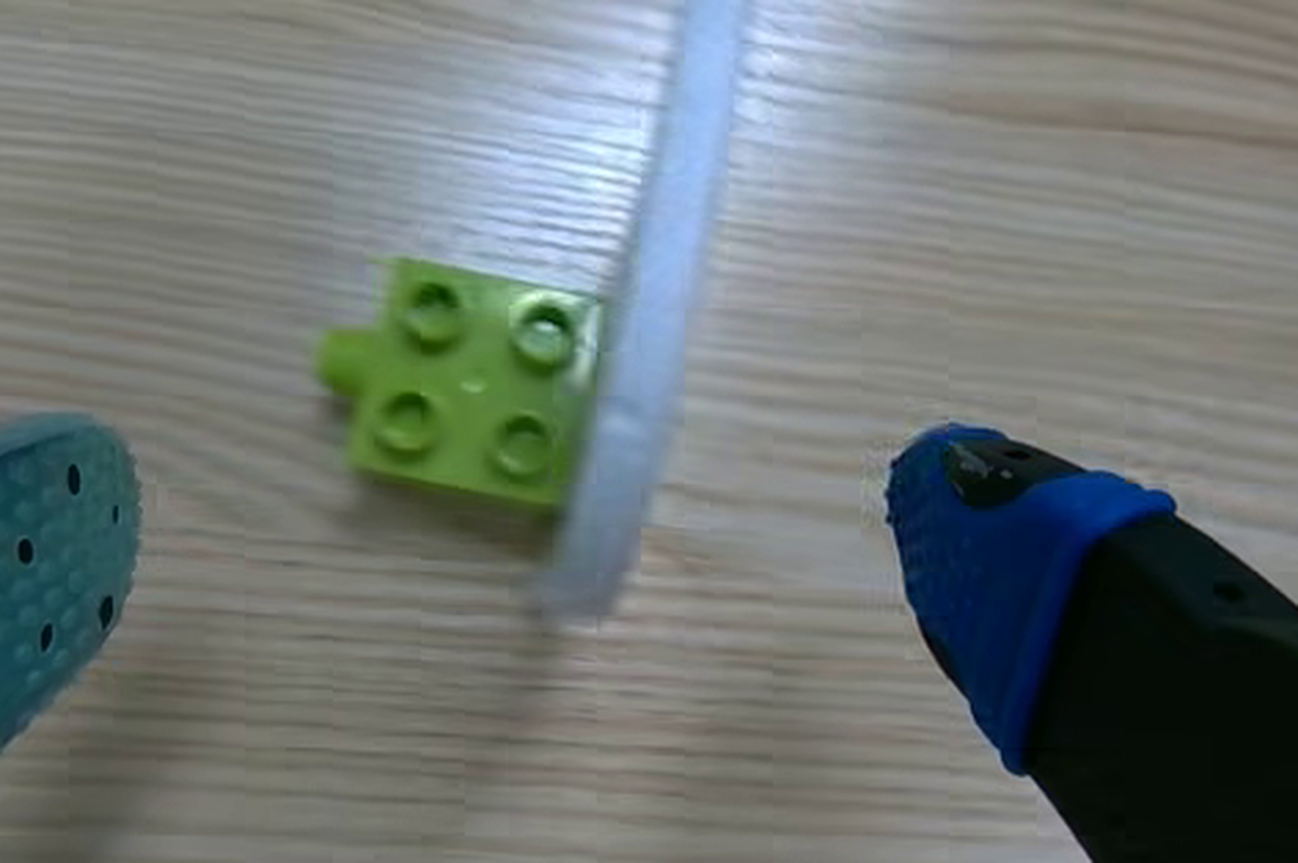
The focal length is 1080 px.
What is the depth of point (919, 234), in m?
0.193
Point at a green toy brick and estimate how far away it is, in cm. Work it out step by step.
Location: (471, 372)
Edges: (320, 352), (584, 404)
Apparent span = sqrt((584 - 320)**2 + (404 - 352)**2) = 269 px
Actual span ~ 4.0 cm
Depth = focal length * actual span / apparent span = 1080 * 4.0 / 269 = 16.1 cm
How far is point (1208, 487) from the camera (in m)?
0.192
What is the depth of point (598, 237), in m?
0.186
